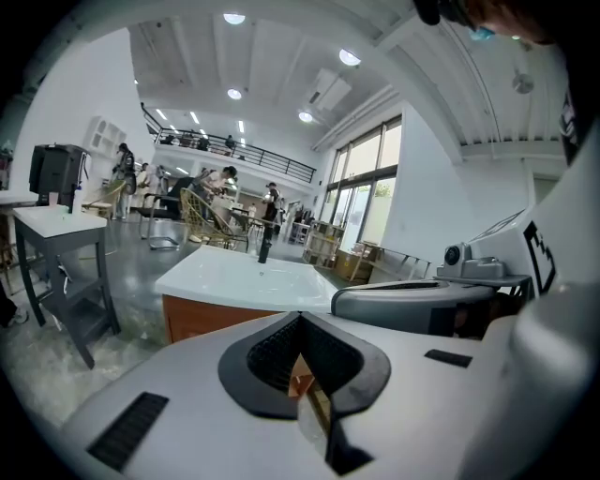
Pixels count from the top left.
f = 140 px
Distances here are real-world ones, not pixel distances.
The distance separating the spot at (351, 134) and the spot at (383, 172) is roughly 2.4 m.
Depth-wise, of the spot at (318, 111) and the spot at (383, 172), the nearer is the spot at (383, 172).
Comparing the spot at (325, 151) with the spot at (348, 134), the nearer to the camera is the spot at (348, 134).
Going straight from the spot at (315, 174) to the spot at (223, 318) covers 6.6 m.
Seen from the camera, the spot at (351, 134) lies at a depth of 4.2 m.
Measured from the camera, the farther of the spot at (223, 318) and the spot at (315, 174) is the spot at (315, 174).
Straight-line distance, the spot at (318, 111) to the spot at (348, 134): 1.4 m.
